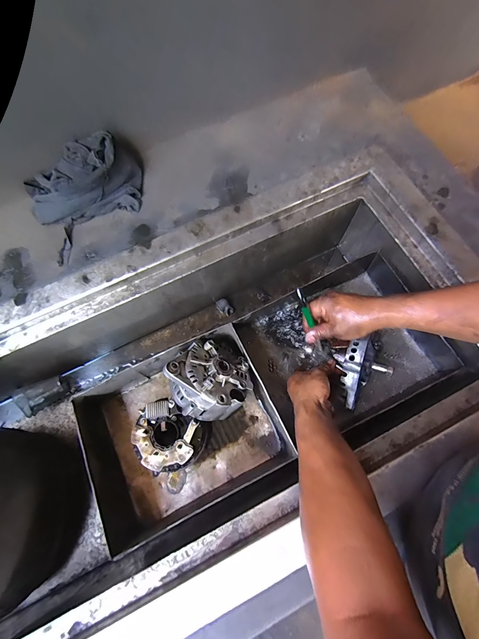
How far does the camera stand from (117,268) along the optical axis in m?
0.506

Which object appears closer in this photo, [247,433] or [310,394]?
[310,394]

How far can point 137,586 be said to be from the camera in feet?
1.264

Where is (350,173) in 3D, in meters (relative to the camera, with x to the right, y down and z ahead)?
(0.214, -0.282, 0.560)

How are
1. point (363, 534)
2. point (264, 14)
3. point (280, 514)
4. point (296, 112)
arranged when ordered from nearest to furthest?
point (363, 534) → point (280, 514) → point (264, 14) → point (296, 112)

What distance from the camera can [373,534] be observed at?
0.963 feet

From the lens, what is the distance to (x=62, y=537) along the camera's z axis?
1.757 ft

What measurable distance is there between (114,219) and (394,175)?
1.744 ft

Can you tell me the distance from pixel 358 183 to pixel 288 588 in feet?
2.175

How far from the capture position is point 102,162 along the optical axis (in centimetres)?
48.1

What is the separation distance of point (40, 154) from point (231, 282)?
423 mm

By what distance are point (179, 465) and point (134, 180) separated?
519 millimetres

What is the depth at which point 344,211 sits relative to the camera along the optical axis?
0.588 meters

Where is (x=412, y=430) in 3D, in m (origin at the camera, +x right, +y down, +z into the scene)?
(0.261, 0.167, 0.439)

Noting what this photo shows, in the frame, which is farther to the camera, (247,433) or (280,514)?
(247,433)

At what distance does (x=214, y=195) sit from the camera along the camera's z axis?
0.547 m

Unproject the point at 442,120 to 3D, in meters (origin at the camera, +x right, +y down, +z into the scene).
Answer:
(0.537, -0.526, 0.769)

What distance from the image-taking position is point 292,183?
55.3 cm

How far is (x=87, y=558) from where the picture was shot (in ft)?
1.780

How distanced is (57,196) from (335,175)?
1.663ft

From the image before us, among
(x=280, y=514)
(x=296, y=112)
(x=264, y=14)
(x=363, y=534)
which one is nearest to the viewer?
(x=363, y=534)

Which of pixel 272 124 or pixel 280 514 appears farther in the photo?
pixel 272 124

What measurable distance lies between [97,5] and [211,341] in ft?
1.686
